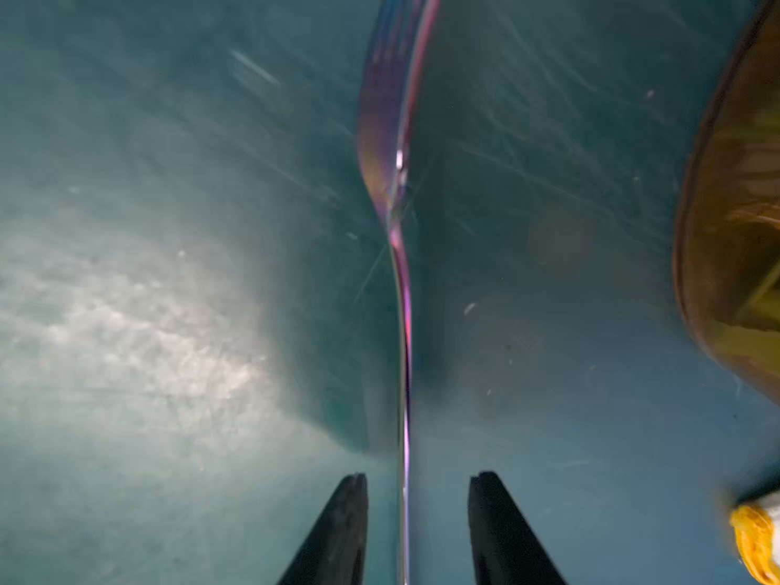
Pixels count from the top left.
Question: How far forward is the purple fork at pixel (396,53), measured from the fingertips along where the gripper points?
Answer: 20 mm

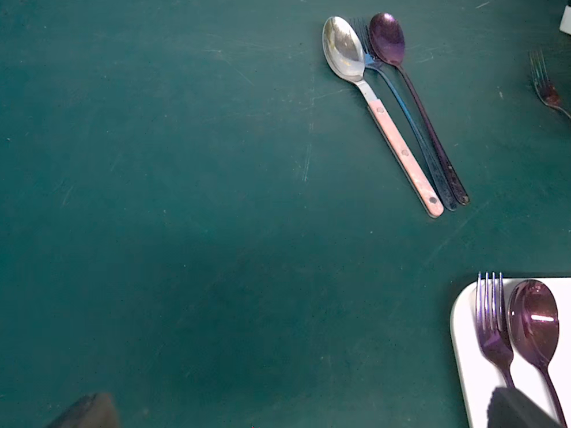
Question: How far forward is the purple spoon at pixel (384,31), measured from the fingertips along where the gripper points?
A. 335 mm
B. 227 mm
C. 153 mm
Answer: A

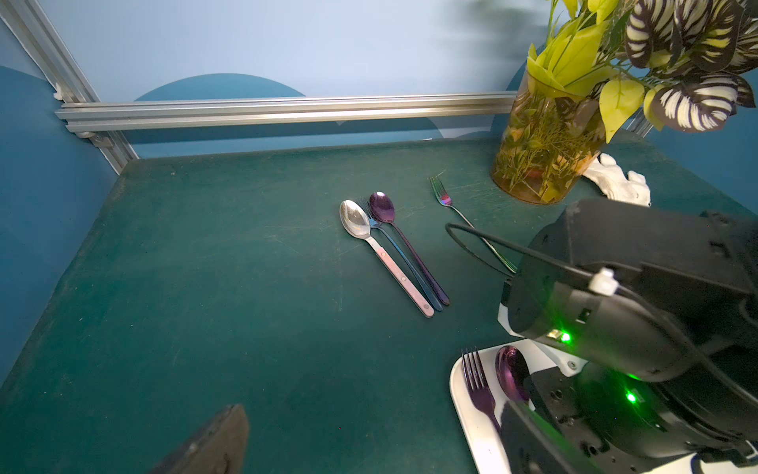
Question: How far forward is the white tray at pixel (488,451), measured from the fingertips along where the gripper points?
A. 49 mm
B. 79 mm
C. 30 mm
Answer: B

